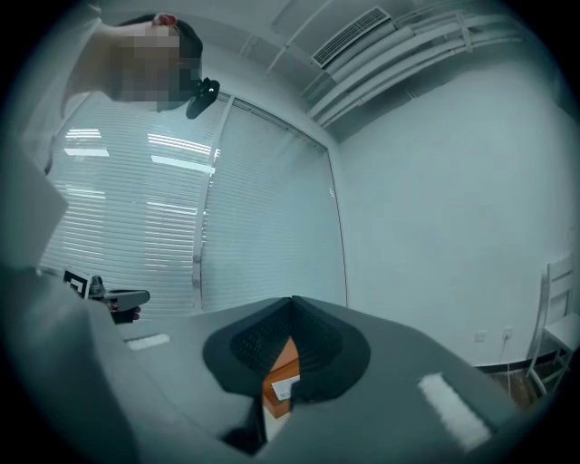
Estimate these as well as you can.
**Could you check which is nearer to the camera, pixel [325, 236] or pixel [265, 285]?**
Pixel [265, 285].

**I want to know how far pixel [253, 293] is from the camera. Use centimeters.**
64.1cm.

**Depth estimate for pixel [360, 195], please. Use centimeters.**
119.5cm.

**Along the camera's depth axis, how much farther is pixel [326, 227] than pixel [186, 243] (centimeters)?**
54.3cm.

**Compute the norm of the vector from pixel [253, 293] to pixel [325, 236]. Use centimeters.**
66.0cm.

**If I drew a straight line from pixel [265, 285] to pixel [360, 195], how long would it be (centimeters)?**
112.6cm.

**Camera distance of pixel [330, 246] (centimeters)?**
103.7cm.

